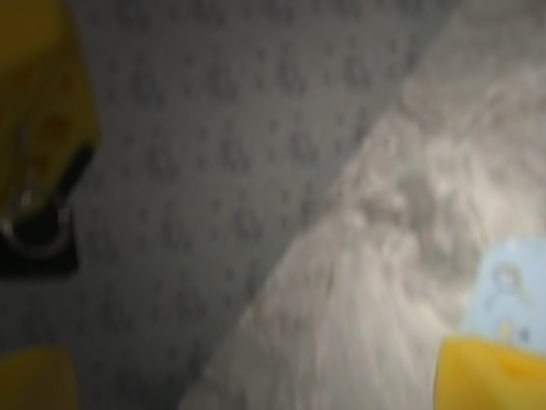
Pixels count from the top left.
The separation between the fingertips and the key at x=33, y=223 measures 10.9 cm.
